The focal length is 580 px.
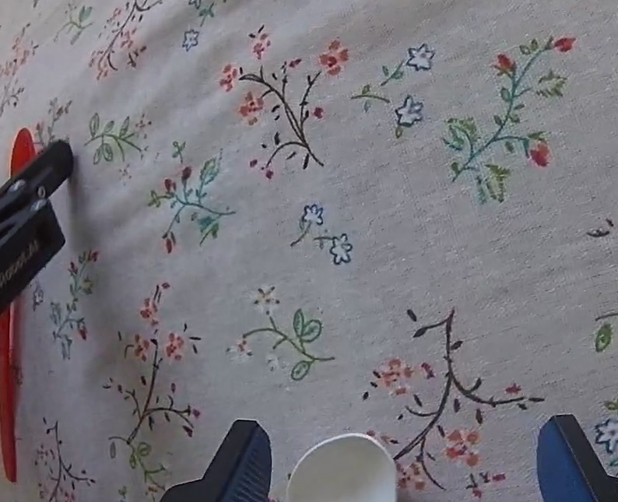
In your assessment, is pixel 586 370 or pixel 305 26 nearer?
pixel 586 370

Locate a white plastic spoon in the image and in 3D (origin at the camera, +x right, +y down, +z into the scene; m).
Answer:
[338, 501], at (0.007, 0.076, 0.167)

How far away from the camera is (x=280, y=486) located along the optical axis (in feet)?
0.603

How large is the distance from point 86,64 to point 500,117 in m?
0.197

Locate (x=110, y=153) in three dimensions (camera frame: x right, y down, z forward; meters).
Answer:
(-0.085, -0.041, 0.236)

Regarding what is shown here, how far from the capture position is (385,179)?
0.169 m

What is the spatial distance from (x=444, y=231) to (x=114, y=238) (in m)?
0.138

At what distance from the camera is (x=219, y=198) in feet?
0.661

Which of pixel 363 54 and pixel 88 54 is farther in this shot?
pixel 88 54

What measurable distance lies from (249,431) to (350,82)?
0.121 metres

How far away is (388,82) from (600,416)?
4.48 inches

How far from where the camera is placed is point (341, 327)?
17.4cm

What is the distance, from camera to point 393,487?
0.159 metres

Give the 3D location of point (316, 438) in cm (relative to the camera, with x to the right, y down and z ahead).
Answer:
(0.1, 5.9, 17.7)

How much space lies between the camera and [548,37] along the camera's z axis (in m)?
0.144

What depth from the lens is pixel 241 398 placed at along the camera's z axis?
0.193 metres

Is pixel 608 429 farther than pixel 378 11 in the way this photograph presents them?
No

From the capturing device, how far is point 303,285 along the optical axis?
182mm
